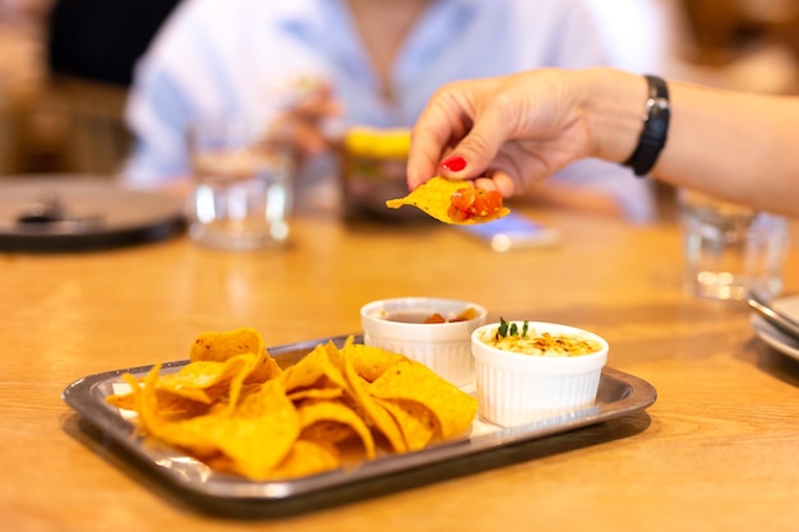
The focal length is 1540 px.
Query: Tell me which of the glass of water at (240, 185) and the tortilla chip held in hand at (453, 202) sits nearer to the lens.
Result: tortilla chip held in hand
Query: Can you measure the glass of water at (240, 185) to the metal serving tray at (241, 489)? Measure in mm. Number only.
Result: 631
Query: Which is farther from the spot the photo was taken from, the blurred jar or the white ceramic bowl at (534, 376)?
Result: blurred jar
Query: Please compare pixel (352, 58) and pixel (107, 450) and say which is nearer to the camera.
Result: pixel (107, 450)
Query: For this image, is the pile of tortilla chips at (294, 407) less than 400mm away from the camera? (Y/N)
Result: N
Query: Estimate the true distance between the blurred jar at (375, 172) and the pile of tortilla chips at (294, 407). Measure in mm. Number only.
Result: 628
